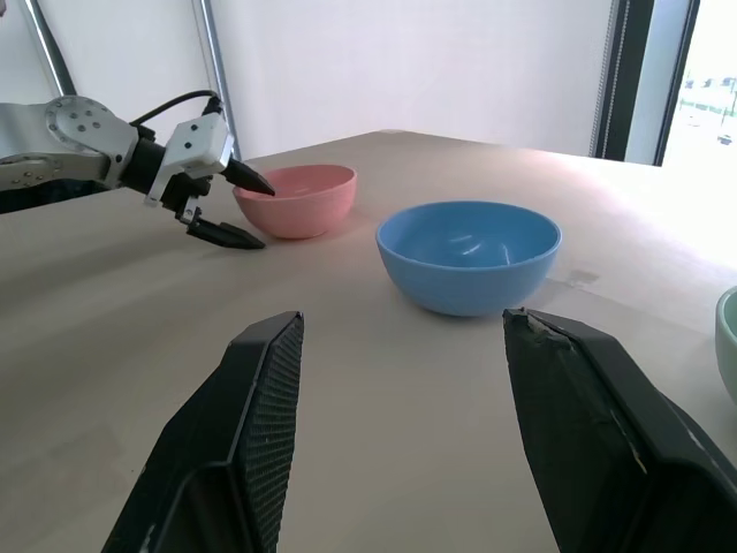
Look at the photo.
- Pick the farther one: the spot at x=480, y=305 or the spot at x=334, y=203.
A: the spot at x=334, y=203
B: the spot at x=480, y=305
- A
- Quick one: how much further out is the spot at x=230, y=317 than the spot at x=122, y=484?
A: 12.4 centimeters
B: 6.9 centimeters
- A
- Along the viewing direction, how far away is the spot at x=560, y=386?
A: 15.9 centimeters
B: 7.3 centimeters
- B
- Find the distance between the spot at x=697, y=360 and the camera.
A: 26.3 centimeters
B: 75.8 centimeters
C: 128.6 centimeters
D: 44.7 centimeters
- A
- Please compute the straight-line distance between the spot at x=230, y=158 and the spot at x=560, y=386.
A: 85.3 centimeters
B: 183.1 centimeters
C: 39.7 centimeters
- C
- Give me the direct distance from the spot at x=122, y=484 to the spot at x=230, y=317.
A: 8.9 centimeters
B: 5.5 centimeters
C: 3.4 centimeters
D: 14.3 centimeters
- D
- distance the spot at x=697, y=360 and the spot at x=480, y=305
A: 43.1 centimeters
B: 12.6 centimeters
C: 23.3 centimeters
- B
